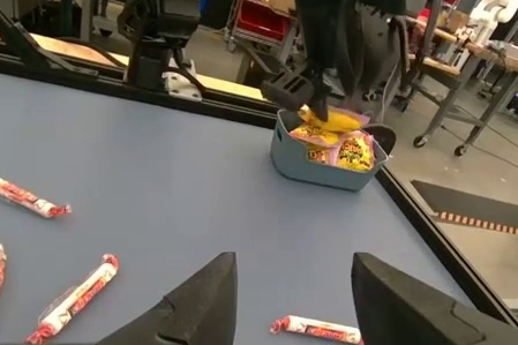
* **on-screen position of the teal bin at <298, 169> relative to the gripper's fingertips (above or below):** Above
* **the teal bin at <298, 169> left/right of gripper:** Right
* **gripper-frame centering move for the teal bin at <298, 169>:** 3.7 cm to the right, 7.5 cm down
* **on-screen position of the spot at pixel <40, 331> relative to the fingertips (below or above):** Below
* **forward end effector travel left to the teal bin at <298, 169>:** 37.9 cm
